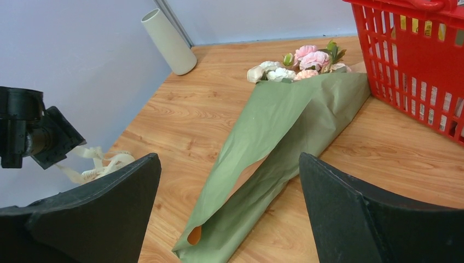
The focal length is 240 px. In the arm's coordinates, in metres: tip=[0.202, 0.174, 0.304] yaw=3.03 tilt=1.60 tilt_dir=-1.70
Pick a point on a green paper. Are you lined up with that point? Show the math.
Green paper: at (297, 114)
Going straight down, the gripper lands at: (306, 261)
Error right in the picture ≈ 0.046 m (measured in the arm's xy plane; from this camera angle, the point appears left of the landing spot)
Error up in the picture ≈ 0.163 m
Picture right, in the arm's axes = (cos(yaw), sin(yaw)) = (cos(3.03), sin(3.03)) = (-0.994, 0.111)
Picture up, in the arm's axes = (-sin(yaw), cos(yaw)) = (-0.111, -0.994)
Move = error right × picture right + error up × picture up = 0.046 × (-0.994, 0.111) + 0.163 × (-0.111, -0.994) = (-0.064, -0.157) m
Target = tip + move = (0.202, 0.174) + (-0.064, -0.157) = (0.138, 0.017) m
Distance to move = √((-0.064)² + (-0.157)²) = 0.170 m
Lined up (within 0.02 m)? 0.170 ≥ 0.02, so no
